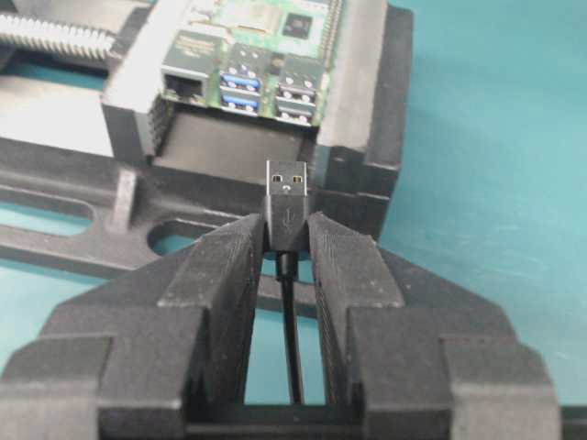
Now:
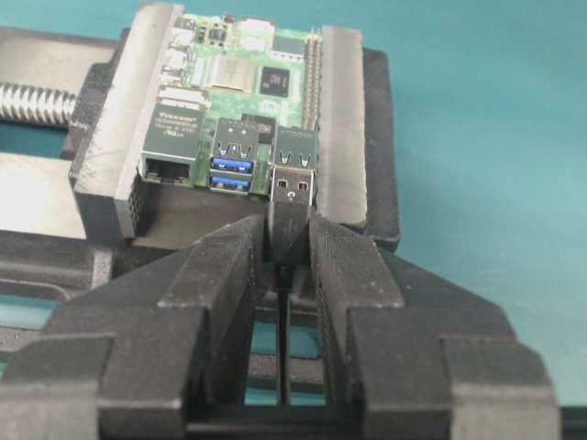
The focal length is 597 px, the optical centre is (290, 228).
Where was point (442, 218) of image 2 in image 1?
[462, 176]
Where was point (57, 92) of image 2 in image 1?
[100, 29]
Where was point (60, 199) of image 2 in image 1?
[95, 119]
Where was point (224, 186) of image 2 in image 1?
[235, 106]
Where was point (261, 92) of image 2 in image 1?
[283, 33]
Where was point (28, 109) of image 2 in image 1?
[75, 45]
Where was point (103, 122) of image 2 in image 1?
[134, 49]
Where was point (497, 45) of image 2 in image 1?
[542, 25]
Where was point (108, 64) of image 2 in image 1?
[148, 8]
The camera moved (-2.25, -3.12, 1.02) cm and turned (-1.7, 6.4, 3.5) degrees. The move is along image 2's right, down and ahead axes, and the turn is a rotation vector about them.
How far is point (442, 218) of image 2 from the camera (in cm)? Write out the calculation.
Same point in image 1: (462, 176)
Lens distortion: small
Corrected for the turn = (462, 176) rotated by (1.7, -6.4, -3.5) degrees = (388, 151)
Parallax in y = 151 - 218 = -67 px
Pixels from centre = 151 - 228 = -77 px
Depth = (focal length × move down - pixels from centre × move ahead) / parallax = (597 × (-3.12) - (-77) × 1.02) / (-67) = (-1862.64 - (-78.54)) / (-67) = -1784.1 / (-67) = 26.6 cm
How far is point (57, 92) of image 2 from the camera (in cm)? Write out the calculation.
Same point in image 1: (100, 29)
Lens distortion: small
Corrected for the turn = (100, 29) rotated by (1.7, -6.4, -3.5) degrees = (8, 14)
Parallax in y = 14 - 92 = -78 px
Pixels from centre = 14 - 228 = -214 px
Depth = (focal length × move down - pixels from centre × move ahead) / parallax = (597 × (-3.12) - (-214) × 1.02) / (-78) = (-1862.64 - (-218.28)) / (-78) = -1644.36 / (-78) = 21.1 cm
